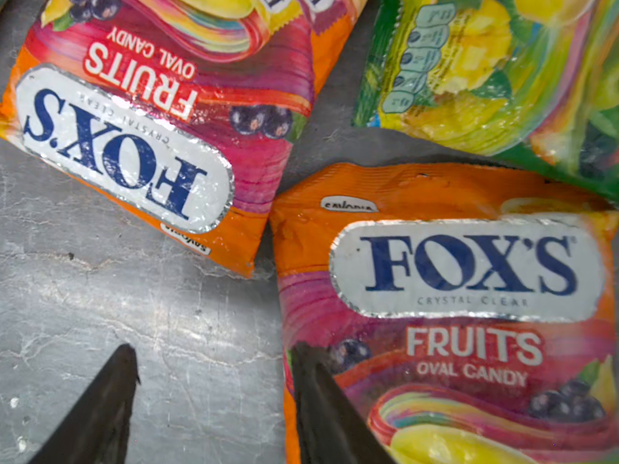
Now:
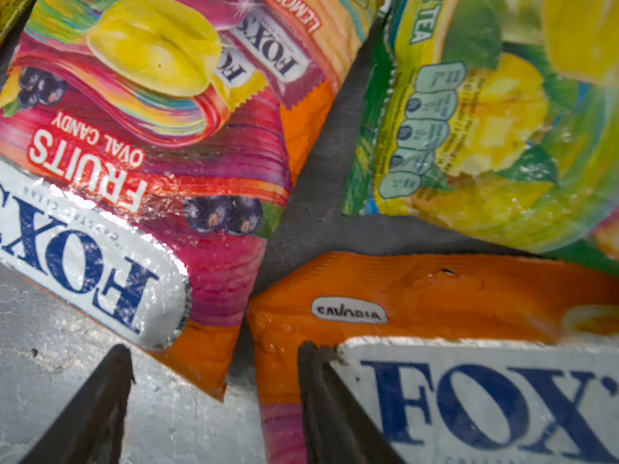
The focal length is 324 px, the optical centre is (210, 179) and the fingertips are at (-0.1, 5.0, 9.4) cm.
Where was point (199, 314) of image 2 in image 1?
[240, 201]
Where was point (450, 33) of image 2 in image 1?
out of view
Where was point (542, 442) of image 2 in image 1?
[482, 282]
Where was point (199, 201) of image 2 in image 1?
[242, 109]
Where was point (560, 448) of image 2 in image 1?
[493, 284]
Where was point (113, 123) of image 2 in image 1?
[167, 39]
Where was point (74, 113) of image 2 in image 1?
[129, 29]
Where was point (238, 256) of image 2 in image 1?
[272, 155]
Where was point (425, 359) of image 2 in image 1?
[407, 233]
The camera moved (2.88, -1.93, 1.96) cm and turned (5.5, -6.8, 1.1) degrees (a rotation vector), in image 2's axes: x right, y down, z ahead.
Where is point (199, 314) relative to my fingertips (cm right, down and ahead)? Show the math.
In image 1: (240, 201)
Lens distortion: small
With the camera's turn undone = (240, 201) rotated by (-5.5, 6.8, -1.1) degrees = (281, 232)
Disparity in x = 281 − 199 = 82 px
Pixels from centre = 281 − 210 = 71 px
Depth = (focal length × move right − pixels from centre × move ahead) ÷ disparity = (324 × 2.88 − 71 × 1.96) ÷ 82 = (933.12 − 139.16) ÷ 82 = 793.96 ÷ 82 = 9.7 cm
Right of the camera ≈ -0.3 cm
Down from the camera ≈ 3.8 cm
Offset = (right, down, depth) − fingertips = (-0.3, 3.8, 9.7) − (-0.1, 5.0, 9.4) = (-0.2, -1.2, 0.3) cm
Would the fingertips close on that exact spot? maybe
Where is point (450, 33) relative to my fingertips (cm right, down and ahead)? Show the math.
In image 1: out of view, so can't triangulate
Depth by eye ≈ 9.2 cm
Right of the camera ≈ 6.8 cm
Down from the camera ≈ -3.9 cm
Offset = (right, down, depth) − fingertips = (6.8, -3.9, 9.2) − (-0.1, 5.0, 9.4) = (6.9, -8.9, -0.2) cm
Would the fingertips close on that exact spot? no
